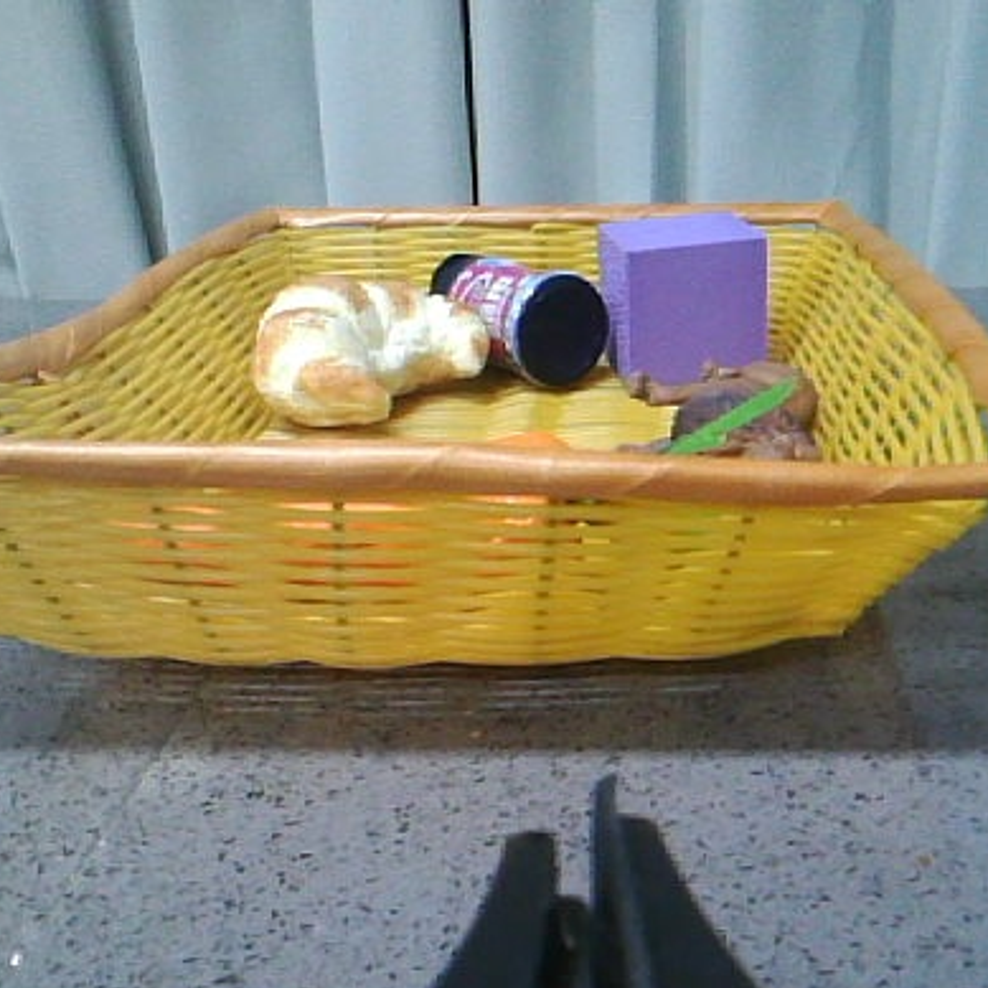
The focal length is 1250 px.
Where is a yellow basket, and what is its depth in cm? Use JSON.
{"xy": [87, 483], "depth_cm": 25.8}
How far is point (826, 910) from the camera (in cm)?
24.2
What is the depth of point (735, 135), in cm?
69.4
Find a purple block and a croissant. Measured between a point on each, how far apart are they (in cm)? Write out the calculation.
Purple block: pixel (684, 278), depth ≈ 50.4 cm
Croissant: pixel (346, 344), depth ≈ 48.0 cm
Gap across the image ≈ 13.6 cm
Depth gap = 50.4 − 48.0 = 2.4 cm
Straight-line distance = √(gap across the image² + depth gap²) = √(13.6² + 2.4²) = 13.8 cm
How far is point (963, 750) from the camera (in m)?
0.290
